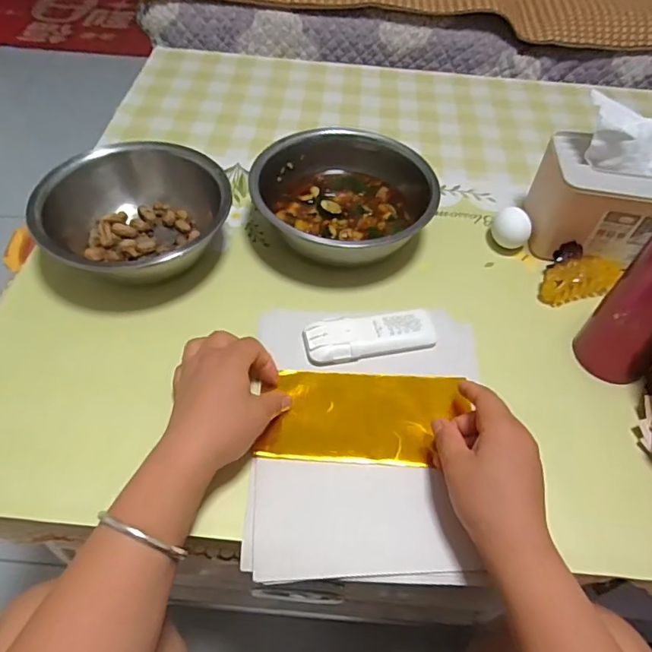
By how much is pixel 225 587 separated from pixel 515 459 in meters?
0.411

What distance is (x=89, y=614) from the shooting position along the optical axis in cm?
30.2

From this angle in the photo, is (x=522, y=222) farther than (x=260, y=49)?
No

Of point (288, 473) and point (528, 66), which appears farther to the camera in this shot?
point (528, 66)

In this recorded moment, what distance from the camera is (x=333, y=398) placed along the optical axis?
458 mm

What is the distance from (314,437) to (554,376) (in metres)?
0.246

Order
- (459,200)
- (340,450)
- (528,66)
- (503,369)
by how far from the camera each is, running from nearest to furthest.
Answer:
(340,450) < (503,369) < (459,200) < (528,66)

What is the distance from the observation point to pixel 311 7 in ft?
3.893

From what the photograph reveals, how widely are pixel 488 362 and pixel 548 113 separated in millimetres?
465

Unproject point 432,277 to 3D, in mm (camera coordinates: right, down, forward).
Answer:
(120, -54, 577)

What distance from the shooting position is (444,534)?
0.389 metres

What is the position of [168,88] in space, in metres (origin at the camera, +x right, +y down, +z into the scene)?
(-0.241, -0.363, 0.783)

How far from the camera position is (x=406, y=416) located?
17.76 inches

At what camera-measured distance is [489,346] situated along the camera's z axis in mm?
534

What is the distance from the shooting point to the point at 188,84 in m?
0.800

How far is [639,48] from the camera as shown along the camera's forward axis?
119.8 cm

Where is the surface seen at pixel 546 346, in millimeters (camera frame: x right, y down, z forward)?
(223, 21, 517)

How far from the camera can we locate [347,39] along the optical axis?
1.207 m

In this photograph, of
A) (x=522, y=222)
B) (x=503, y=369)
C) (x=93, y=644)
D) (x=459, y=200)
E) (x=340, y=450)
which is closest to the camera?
(x=93, y=644)

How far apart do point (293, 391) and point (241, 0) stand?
111.7 centimetres

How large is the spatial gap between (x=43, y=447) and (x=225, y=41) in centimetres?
113.4

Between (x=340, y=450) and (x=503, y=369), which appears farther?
(x=503, y=369)

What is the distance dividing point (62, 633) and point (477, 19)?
4.366ft
